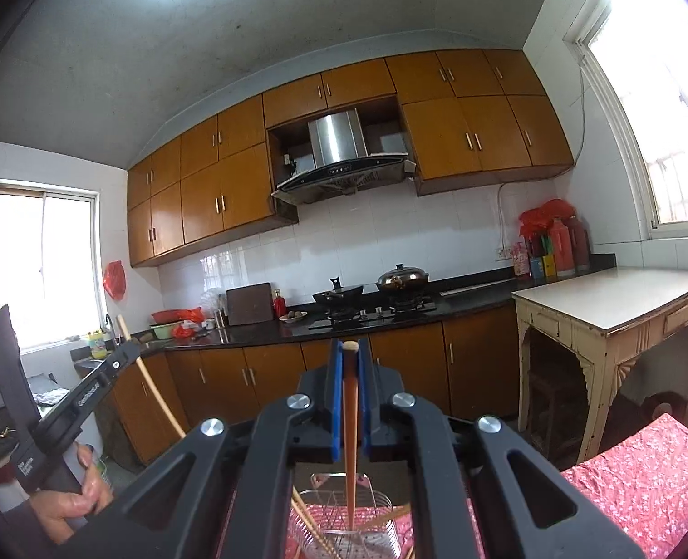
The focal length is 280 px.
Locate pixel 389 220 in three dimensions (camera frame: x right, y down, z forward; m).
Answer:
(0.303, -0.396, 1.837)

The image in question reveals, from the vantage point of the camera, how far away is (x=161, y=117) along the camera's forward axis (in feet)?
5.611

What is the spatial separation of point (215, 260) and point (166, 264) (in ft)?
2.130

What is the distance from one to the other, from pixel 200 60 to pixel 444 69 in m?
1.638

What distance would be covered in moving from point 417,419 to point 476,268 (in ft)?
6.159

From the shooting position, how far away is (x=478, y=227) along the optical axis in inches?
67.37

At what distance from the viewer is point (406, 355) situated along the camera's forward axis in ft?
4.320

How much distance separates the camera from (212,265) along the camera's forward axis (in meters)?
2.162

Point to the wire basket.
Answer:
(351,527)

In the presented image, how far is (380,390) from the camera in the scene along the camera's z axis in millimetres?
87

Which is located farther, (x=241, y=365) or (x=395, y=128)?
(x=395, y=128)

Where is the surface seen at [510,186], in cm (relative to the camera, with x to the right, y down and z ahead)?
(117.4, -65.6, 163.7)

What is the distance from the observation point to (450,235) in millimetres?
1755

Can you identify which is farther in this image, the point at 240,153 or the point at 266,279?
the point at 266,279

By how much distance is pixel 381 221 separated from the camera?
1.848 m

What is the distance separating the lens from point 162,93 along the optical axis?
4.695 ft

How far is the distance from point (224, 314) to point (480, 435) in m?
2.273

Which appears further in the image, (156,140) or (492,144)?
(156,140)
